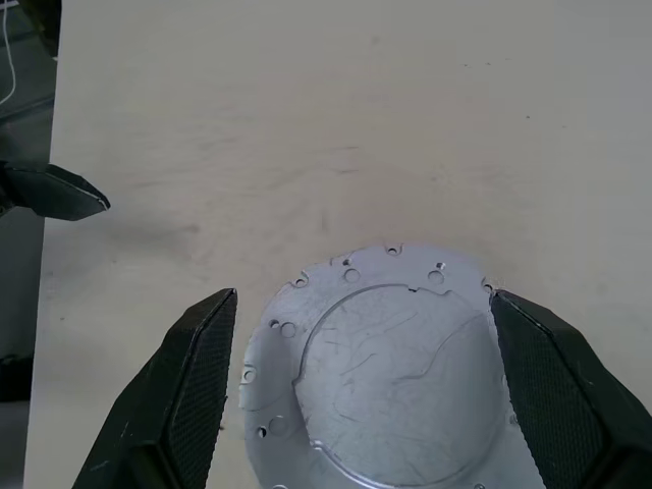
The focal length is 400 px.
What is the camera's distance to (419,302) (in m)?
0.10

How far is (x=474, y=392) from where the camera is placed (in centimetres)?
9.6

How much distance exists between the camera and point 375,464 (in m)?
0.10

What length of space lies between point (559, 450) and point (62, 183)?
19.9cm

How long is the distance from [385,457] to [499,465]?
2.6 cm

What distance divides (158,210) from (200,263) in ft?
0.17

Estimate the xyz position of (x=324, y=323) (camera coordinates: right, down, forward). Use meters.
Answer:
(0.001, 0.020, 0.105)

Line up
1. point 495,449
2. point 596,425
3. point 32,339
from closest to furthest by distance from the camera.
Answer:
point 596,425
point 495,449
point 32,339

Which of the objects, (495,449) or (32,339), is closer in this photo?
(495,449)

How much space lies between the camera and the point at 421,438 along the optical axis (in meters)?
0.10

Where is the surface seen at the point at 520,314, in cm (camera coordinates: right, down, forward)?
(4.3, 1.5, 8.7)

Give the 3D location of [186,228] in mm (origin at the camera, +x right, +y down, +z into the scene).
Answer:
(-76, -9, 225)

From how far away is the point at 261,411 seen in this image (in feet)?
0.34

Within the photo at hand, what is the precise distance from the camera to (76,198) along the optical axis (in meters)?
0.18

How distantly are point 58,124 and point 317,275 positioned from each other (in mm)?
330

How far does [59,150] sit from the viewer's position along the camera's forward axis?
0.998 ft

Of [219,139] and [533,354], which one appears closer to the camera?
[533,354]

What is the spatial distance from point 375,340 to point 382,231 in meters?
0.11

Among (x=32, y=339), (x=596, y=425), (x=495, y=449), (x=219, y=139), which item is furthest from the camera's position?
(x=219, y=139)

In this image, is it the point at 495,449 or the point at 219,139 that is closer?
the point at 495,449

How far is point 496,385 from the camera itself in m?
0.10

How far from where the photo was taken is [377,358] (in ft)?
0.33
